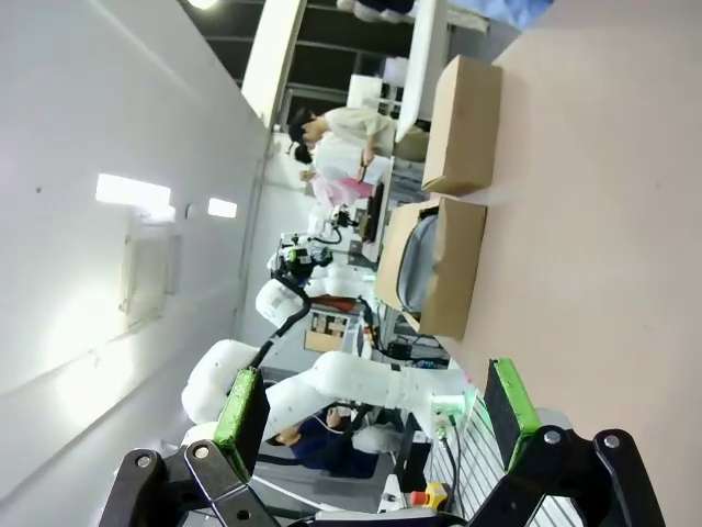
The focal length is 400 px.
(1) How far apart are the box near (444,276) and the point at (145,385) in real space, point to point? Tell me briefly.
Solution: I'd say 3.19 m.
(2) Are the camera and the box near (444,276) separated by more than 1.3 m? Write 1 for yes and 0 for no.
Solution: 0
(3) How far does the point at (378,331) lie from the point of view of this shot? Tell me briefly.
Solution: I'd estimate 2.55 m.
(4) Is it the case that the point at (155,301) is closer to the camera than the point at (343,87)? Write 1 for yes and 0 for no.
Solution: 1
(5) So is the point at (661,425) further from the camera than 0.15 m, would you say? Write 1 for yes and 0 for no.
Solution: 1
